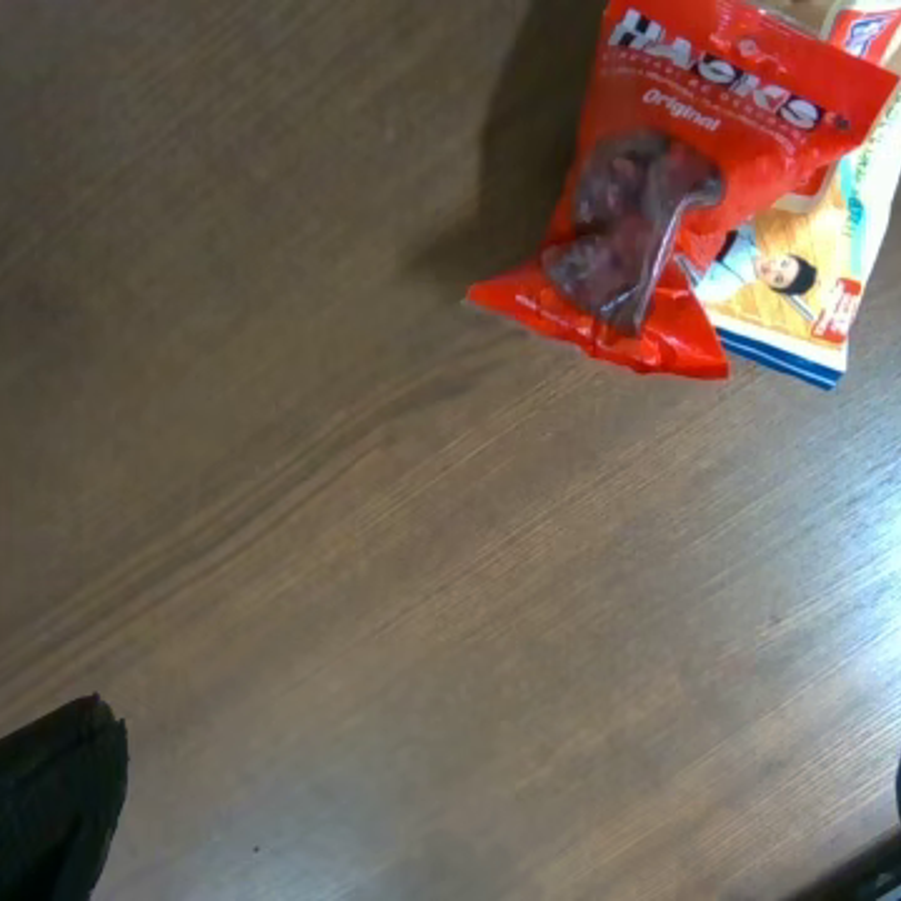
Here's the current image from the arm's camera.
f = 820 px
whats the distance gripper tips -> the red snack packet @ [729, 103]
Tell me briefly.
Around 27.6cm to the red snack packet @ [729, 103].
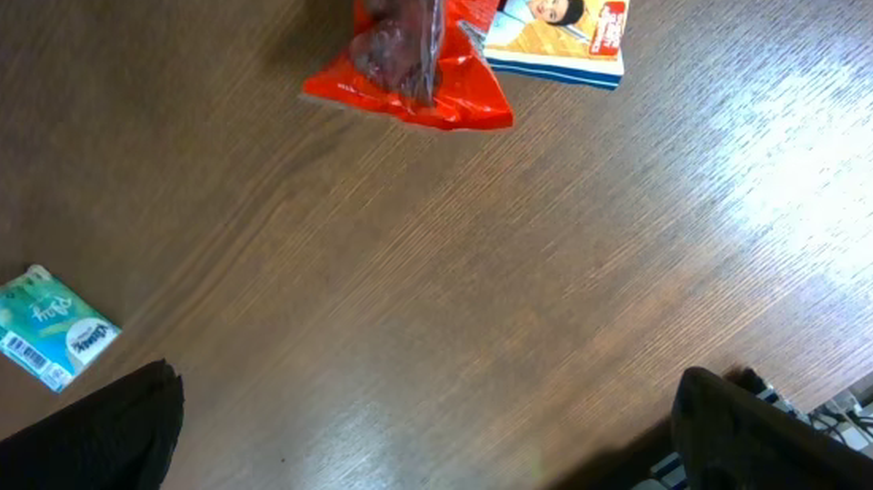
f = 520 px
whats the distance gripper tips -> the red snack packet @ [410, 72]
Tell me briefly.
Around 16.9cm to the red snack packet @ [410, 72].
